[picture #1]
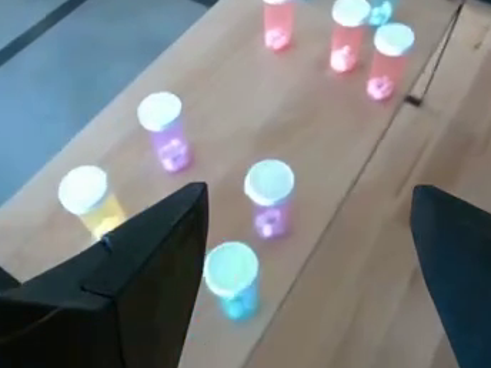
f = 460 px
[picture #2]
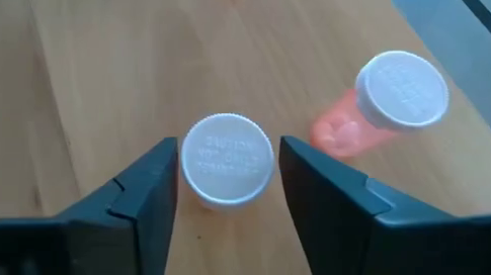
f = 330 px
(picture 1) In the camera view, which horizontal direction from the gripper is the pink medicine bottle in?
left
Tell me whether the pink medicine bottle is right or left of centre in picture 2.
right
